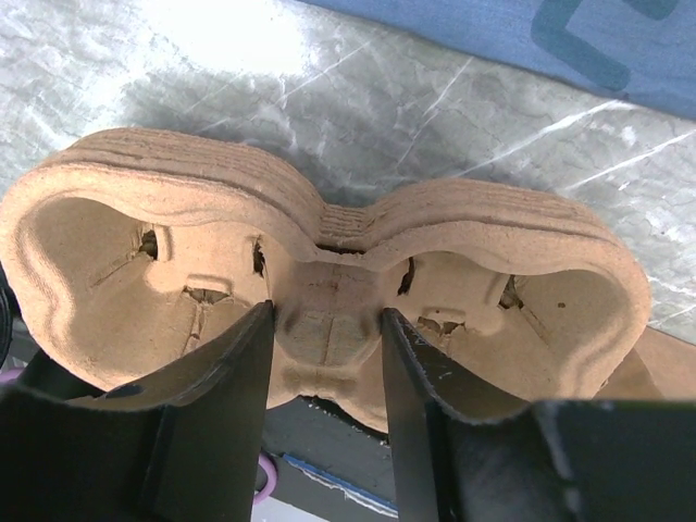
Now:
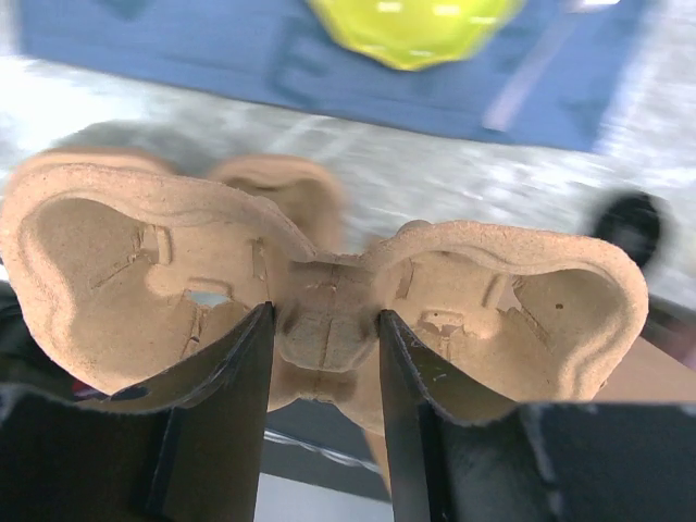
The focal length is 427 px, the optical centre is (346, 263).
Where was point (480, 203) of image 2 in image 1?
out of view
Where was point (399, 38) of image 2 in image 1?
out of view
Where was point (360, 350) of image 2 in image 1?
moved
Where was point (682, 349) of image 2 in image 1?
out of view
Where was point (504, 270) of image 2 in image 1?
moved
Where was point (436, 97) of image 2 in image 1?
out of view
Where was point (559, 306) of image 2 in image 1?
moved
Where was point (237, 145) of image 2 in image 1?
[437, 139]
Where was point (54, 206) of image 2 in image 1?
moved
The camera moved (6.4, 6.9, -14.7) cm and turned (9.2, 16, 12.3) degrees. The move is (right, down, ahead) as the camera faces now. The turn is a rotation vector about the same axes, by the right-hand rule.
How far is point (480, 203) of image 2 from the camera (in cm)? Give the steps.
In image 1: out of view, so can't triangulate
Depth ≈ 42.8 cm
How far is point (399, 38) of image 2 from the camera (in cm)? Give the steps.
In image 1: out of view, so can't triangulate
Depth ≈ 32.4 cm
